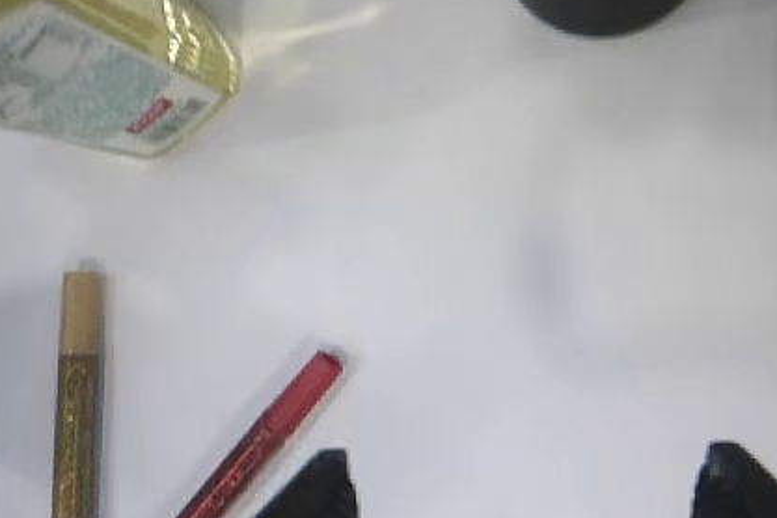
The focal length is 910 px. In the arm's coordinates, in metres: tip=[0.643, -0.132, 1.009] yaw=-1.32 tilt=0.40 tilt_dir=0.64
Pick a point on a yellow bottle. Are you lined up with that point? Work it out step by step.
Yellow bottle: at (58, 40)
Spot straight below the gripper: (603, 316)
Offset right in the picture ≈ -0.146 m
Offset up in the picture ≈ 0.086 m
Picture right, in the arm's axes = (cos(yaw), sin(yaw)) = (cos(-1.32), sin(-1.32)) = (0.248, -0.969)
Picture up, in the arm's axes = (-sin(yaw), cos(yaw)) = (0.969, 0.248)
Move = offset right * picture right + offset up * picture up = -0.146 * (0.248, -0.969) + 0.086 * (0.969, 0.248) = (0.047, 0.163) m
Target = tip + move = (0.643, -0.132) + (0.047, 0.163) = (0.690, 0.031) m
Distance to move = sqrt(0.047^2 + 0.163^2) = 0.170 m
Lined up (within 0.02 m)? 0.170 >= 0.02, so no
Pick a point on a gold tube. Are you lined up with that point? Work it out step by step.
Gold tube: at (82, 328)
Spot straight below the gripper: (603, 316)
Offset right in the picture ≈ -0.199 m
Offset up in the picture ≈ -0.005 m
Picture right, in the arm's axes = (cos(yaw), sin(yaw)) = (cos(-1.32), sin(-1.32)) = (0.248, -0.969)
Picture up, in the arm's axes = (-sin(yaw), cos(yaw)) = (0.969, 0.248)
Move = offset right * picture right + offset up * picture up = -0.199 * (0.248, -0.969) + (-0.005) * (0.969, 0.248) = (-0.054, 0.192) m
Target = tip + move = (0.643, -0.132) + (-0.054, 0.192) = (0.589, 0.060) m
Distance to move = sqrt((-0.054)^2 + 0.192^2) = 0.199 m
Lined up (within 0.02 m)? 0.199 >= 0.02, so no
